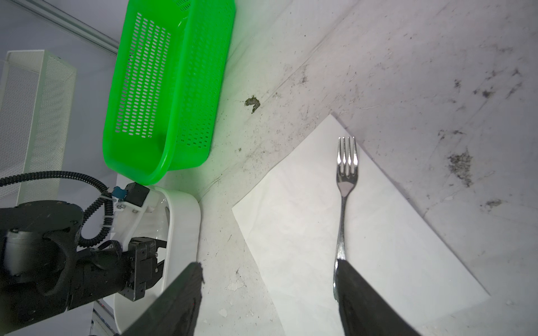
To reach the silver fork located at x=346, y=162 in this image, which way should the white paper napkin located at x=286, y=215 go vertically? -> up
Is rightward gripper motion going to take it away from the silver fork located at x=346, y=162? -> no
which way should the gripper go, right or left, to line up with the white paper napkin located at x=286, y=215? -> right
